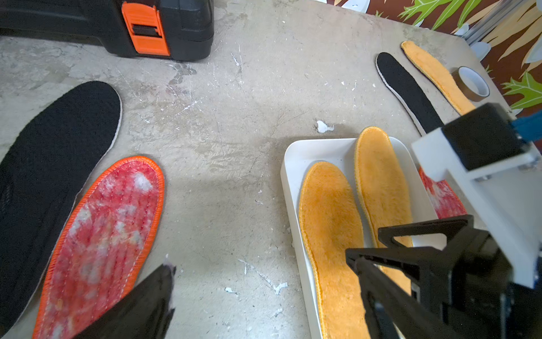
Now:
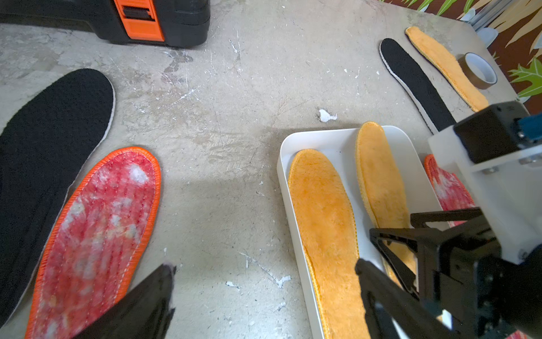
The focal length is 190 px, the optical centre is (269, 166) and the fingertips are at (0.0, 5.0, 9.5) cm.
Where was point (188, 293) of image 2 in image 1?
[188, 298]
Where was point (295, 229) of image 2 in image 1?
[298, 236]
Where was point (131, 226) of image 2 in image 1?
[135, 233]
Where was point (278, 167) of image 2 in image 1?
[282, 175]
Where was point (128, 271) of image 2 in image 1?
[131, 276]
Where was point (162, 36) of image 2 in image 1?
[167, 51]
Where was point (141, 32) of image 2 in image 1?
[148, 47]
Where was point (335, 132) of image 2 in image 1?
[336, 141]
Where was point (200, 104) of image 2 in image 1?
[203, 115]
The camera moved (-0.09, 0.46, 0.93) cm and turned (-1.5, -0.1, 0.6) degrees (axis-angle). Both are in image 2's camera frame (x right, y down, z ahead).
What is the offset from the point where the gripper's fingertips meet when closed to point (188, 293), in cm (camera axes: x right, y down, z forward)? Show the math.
Same point in image 1: (188, 298)
Lens distortion: small
Corrected for the turn = (188, 298) rotated by (1.5, 0.1, -0.6) degrees = (191, 291)
Parallax in x = 191 - 188 = 3 px, too small to triangulate
Estimated depth ≈ 17.2 cm
Right of the camera ≈ -7.3 cm
Down from the camera ≈ 10.8 cm
From the fingertips = (right, down, depth) - fingertips = (-7.3, 10.8, 17.2) - (0.0, 5.0, 9.5) = (-7.3, 5.8, 7.7) cm
If I closed now, would that point be between the fingertips? no
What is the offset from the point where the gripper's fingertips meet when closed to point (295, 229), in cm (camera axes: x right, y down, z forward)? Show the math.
Same point in image 1: (298, 236)
Lens distortion: small
Corrected for the turn = (298, 236) rotated by (1.5, 0.1, -0.6) degrees = (299, 230)
Parallax in x = 299 - 295 = 4 px, too small to triangulate
Estimated depth ≈ 18.8 cm
Right of the camera ≈ 2.6 cm
Down from the camera ≈ 5.8 cm
From the fingertips = (right, down, depth) - fingertips = (2.6, 5.8, 18.8) - (0.0, 5.0, 9.5) = (2.6, 0.8, 9.3) cm
If I closed now, would that point be between the fingertips? no
